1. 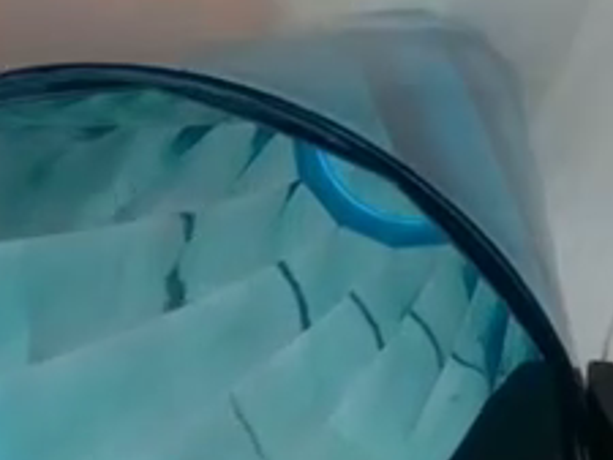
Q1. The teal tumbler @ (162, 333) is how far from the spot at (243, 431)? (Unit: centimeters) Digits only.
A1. 2.2

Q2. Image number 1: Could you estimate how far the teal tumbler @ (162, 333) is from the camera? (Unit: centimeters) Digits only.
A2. 15.6

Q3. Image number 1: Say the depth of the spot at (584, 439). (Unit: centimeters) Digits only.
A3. 8.5

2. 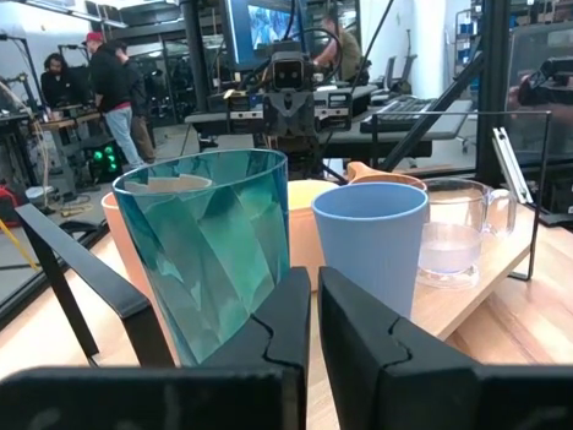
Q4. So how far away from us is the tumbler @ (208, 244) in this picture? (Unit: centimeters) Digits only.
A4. 17.7

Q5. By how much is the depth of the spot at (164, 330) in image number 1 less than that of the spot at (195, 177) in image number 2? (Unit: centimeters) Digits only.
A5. 8.4

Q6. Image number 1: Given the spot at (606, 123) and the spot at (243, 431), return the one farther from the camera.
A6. spot at (606, 123)

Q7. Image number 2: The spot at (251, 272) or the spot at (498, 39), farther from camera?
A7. spot at (498, 39)

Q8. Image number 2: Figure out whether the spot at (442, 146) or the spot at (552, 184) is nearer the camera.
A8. spot at (552, 184)

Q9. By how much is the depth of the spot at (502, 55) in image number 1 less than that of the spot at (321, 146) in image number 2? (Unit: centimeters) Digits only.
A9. 53.9

